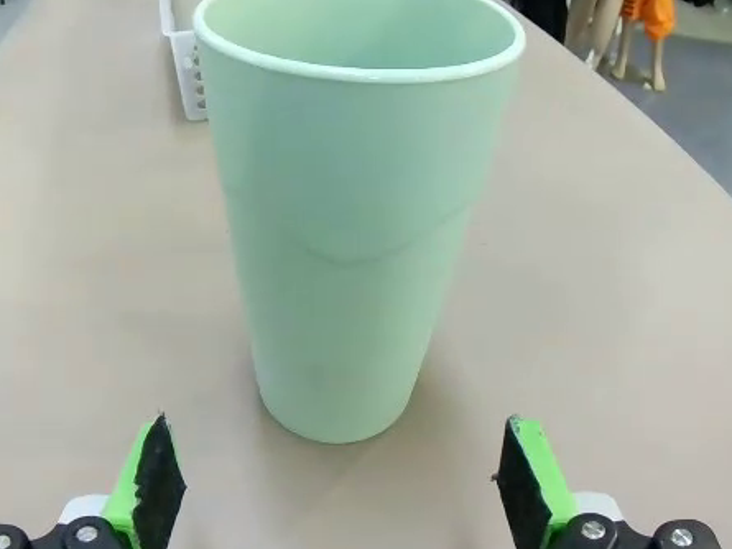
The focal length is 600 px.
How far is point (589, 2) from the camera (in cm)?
198.1
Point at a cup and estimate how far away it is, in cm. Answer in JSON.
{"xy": [356, 196], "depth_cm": 14.1}
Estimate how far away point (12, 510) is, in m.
0.20
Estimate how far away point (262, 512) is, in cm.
20.8
